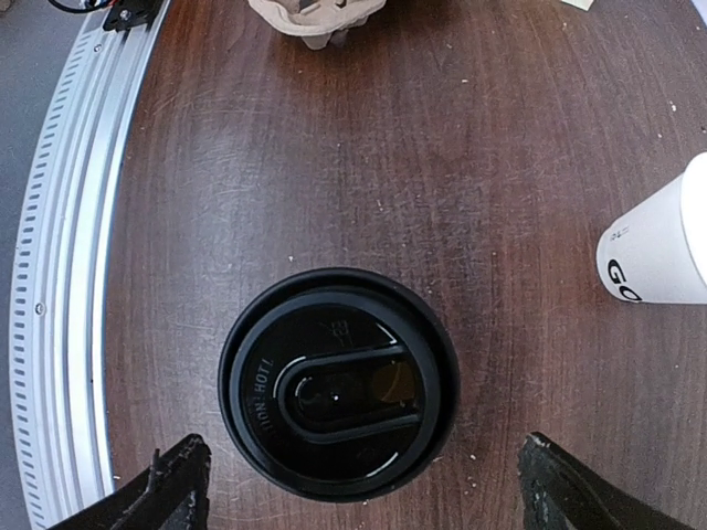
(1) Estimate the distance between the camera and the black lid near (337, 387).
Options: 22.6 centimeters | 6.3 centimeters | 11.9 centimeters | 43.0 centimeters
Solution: 11.9 centimeters
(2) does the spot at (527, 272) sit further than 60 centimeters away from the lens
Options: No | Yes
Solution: No
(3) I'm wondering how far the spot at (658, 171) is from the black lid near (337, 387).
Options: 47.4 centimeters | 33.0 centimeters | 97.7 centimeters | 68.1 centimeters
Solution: 33.0 centimeters
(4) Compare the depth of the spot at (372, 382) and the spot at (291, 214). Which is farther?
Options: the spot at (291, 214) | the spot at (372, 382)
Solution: the spot at (291, 214)
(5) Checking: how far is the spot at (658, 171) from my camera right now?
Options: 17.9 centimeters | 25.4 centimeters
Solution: 25.4 centimeters
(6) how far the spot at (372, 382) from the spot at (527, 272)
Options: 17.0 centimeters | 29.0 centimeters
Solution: 17.0 centimeters
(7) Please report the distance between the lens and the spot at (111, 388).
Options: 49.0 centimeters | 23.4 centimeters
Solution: 23.4 centimeters
